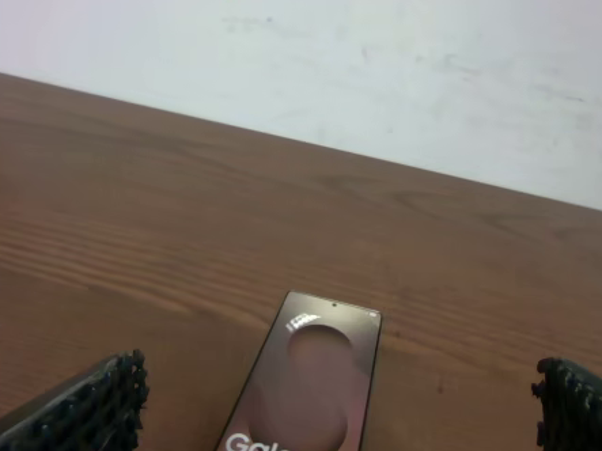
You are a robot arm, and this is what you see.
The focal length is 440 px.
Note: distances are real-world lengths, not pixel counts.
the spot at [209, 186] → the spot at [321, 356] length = 245 millimetres
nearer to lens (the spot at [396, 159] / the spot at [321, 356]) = the spot at [321, 356]
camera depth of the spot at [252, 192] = 481 millimetres
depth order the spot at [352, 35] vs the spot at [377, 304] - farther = the spot at [352, 35]
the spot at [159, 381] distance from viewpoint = 277 millimetres
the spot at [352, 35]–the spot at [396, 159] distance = 172 millimetres
